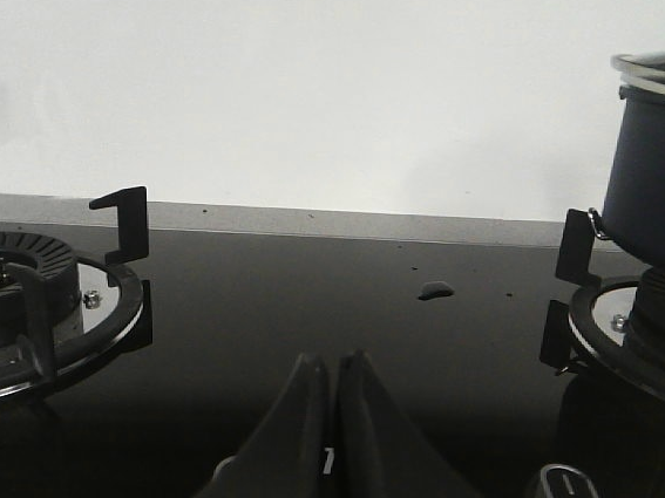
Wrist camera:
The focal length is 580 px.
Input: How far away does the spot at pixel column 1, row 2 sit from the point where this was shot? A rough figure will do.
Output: Approximately 50 cm.
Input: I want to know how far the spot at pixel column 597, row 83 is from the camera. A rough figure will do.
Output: Approximately 54 cm.
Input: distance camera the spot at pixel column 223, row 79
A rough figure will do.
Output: Its depth is about 52 cm.
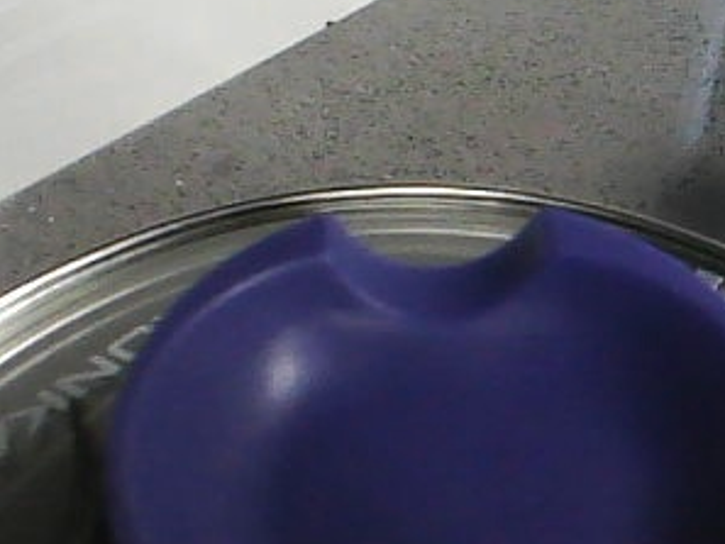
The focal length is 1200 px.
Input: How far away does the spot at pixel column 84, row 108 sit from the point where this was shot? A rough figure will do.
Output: Approximately 42 cm.
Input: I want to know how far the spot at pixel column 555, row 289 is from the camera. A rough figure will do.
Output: Approximately 13 cm.
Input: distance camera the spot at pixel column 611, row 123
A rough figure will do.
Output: Its depth is about 45 cm.
